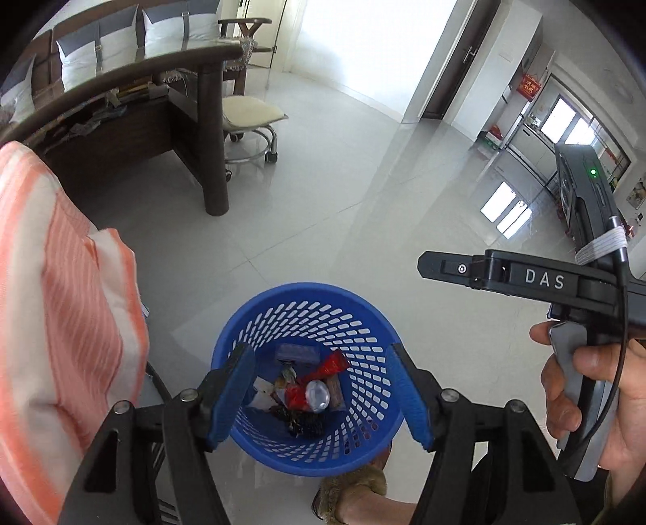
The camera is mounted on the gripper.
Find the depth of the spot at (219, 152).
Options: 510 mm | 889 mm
510 mm
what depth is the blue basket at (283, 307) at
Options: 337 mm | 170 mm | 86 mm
337 mm
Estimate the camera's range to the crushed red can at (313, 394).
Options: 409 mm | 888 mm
409 mm
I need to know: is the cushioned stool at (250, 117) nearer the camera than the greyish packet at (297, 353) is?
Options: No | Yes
No
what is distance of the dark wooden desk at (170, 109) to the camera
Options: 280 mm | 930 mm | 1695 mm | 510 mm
510 mm
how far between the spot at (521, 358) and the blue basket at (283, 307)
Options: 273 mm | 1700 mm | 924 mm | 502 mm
924 mm
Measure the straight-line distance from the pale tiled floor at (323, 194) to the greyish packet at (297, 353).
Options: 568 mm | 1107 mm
568 mm
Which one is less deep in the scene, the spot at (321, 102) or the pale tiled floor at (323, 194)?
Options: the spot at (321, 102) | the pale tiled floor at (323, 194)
the pale tiled floor at (323, 194)
